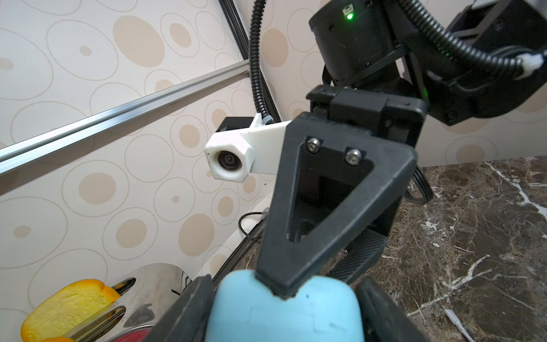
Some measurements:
[request] Of pixel column 129, row 188 and pixel column 363, row 46, which is a longer way from the camera?
[reply] Pixel column 129, row 188
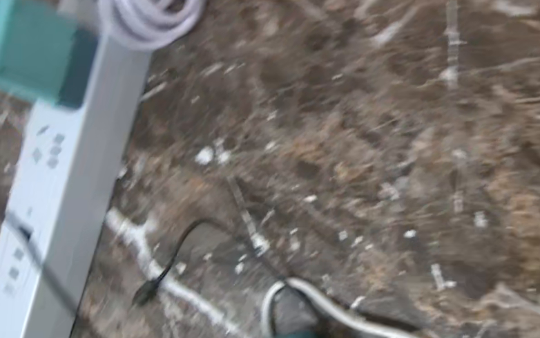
[request] Of pixel column 294, row 314 and pixel column 430, row 329, which is a longer way from the camera?
[reply] Pixel column 294, row 314
